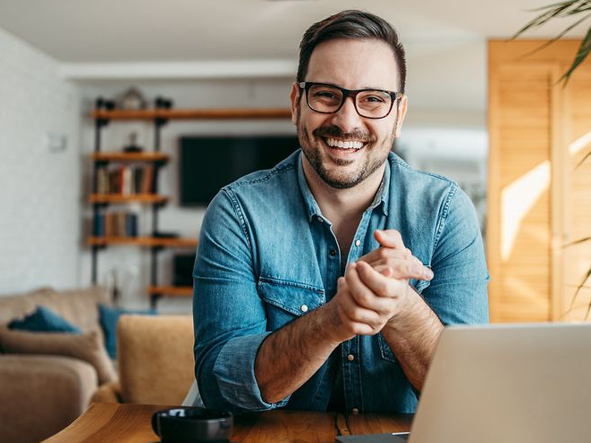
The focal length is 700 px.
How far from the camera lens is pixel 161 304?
6.11 metres

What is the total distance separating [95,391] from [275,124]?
3.41 meters

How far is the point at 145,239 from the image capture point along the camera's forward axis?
589 centimetres

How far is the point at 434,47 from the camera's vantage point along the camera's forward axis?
5099mm

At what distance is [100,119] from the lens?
20.3ft

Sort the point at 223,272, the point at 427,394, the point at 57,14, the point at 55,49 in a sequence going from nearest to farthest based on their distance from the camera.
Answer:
the point at 427,394
the point at 223,272
the point at 57,14
the point at 55,49

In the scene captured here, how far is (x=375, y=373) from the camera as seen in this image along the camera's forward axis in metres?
1.31

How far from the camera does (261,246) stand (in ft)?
4.40

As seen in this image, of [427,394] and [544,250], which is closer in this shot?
[427,394]

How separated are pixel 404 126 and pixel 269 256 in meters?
4.40

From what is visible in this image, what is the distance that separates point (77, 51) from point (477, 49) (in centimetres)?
301

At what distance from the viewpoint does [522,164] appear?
4903 mm

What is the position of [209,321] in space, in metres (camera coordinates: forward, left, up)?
(1.26, 0.15, -0.18)

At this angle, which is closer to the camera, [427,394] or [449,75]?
[427,394]

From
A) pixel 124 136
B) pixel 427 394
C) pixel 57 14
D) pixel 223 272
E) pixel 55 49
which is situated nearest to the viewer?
pixel 427 394

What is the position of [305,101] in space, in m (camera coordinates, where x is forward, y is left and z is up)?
(1.40, -0.02, 0.24)

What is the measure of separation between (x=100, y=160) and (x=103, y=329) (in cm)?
185

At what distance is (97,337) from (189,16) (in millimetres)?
2197

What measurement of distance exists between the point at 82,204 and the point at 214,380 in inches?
211

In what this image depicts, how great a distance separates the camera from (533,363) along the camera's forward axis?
752 mm

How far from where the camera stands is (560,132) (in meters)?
4.89

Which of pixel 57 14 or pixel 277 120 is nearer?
pixel 57 14

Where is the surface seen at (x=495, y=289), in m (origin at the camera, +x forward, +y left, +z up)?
(4.87, -1.39, -0.47)
